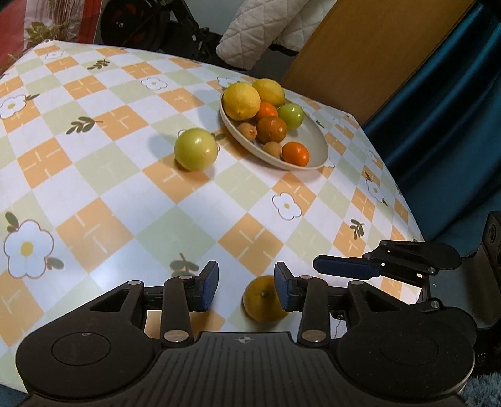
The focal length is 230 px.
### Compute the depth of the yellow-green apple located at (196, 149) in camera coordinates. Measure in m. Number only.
0.23

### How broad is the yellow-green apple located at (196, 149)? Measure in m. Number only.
0.05

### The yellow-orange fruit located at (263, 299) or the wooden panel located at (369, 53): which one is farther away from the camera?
wooden panel

